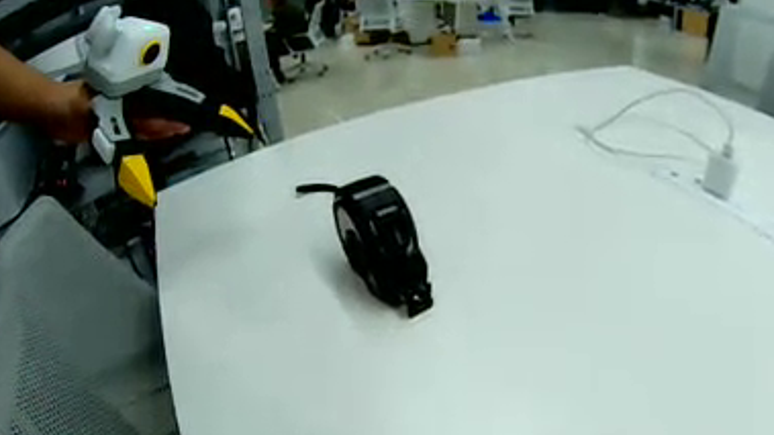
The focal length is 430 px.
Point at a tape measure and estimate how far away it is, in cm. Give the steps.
Position in the image: (378, 239)
Opposite edges: (342, 186), (431, 305)
Size in the image = √((431 - 342)² + (305 - 186)²) = 149 px
Physical size ≈ 11.7 cm
Depth = focal length × physical size / size in the image = 430 × 11.7 / 149 = 33.8 cm
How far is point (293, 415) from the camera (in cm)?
25.5
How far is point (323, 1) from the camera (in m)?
4.398
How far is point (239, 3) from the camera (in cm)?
86.6
